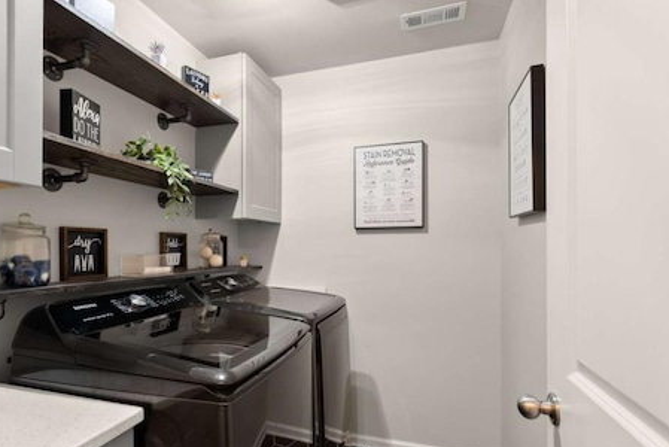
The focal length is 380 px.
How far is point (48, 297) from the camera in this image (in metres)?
1.33

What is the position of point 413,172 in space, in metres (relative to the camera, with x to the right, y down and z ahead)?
(0.48, -0.32, 2.54)

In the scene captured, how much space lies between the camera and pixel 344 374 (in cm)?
221

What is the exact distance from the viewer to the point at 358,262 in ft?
8.50

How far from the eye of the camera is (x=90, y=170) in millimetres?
1431

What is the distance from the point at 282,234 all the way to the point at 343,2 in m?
1.45

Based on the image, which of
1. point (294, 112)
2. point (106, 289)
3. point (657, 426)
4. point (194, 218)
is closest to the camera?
point (657, 426)

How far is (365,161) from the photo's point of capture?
260 cm

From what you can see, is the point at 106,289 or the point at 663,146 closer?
the point at 663,146

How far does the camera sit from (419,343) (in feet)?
8.12

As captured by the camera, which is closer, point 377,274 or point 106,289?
point 106,289

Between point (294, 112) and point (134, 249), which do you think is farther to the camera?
point (294, 112)

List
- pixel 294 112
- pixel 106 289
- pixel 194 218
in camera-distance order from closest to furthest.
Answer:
1. pixel 106 289
2. pixel 194 218
3. pixel 294 112

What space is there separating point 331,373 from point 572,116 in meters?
1.52

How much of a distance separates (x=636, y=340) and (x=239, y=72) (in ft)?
7.31

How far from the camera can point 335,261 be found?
263 cm

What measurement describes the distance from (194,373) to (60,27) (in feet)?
3.91

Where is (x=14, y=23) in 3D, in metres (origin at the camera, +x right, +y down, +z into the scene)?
(-0.82, -0.51, 0.92)

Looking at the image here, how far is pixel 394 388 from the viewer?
249 cm

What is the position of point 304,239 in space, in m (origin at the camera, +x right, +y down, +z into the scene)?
(-0.22, 0.12, 2.69)

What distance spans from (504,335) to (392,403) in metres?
0.80

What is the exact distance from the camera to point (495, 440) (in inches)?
92.3

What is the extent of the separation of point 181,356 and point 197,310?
56cm
